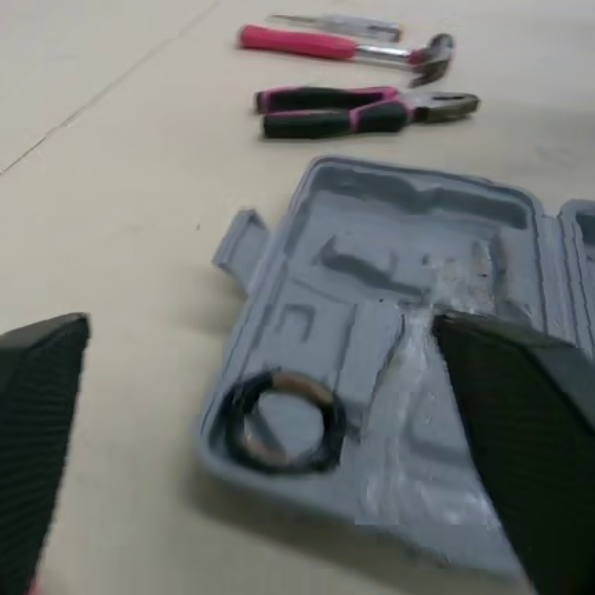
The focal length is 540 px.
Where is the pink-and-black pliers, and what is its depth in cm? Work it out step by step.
Pixel: (307, 112)
Edge pixels: (261, 113), (470, 113)
Span in the image = 470 − 261 = 209 px
True span ≈ 14.3 cm
Depth = focal length × true span / span in the image = 540 × 14.3 / 209 = 36.9 cm
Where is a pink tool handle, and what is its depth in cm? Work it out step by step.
Pixel: (322, 46)
Edge pixels: (239, 35), (355, 50)
Span in the image = √((355 − 239)² + (50 − 35)²) = 117 px
True span ≈ 10.1 cm
Depth = focal length × true span / span in the image = 540 × 10.1 / 117 = 46.6 cm
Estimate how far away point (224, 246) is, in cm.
23.9
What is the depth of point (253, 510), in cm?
18.2
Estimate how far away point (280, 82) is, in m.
0.422
